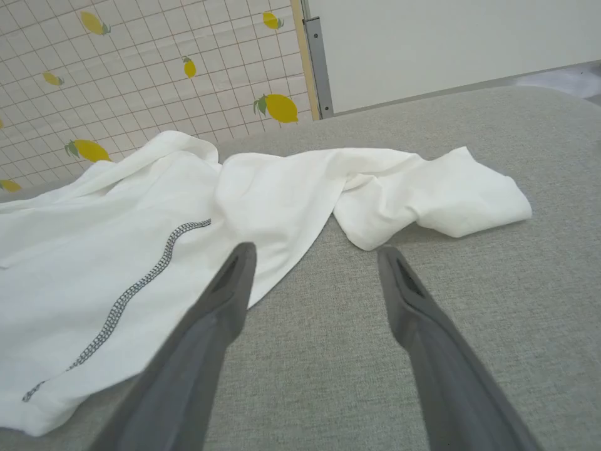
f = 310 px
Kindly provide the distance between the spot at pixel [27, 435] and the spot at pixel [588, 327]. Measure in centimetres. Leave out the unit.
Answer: 30.1
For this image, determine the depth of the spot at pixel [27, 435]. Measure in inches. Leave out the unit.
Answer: 6.5
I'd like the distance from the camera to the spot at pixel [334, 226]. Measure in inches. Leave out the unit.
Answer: 8.9
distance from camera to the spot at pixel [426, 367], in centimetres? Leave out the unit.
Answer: 6.8
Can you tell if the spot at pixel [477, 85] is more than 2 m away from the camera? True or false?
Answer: False.
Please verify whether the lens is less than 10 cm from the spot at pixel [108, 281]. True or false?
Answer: False.
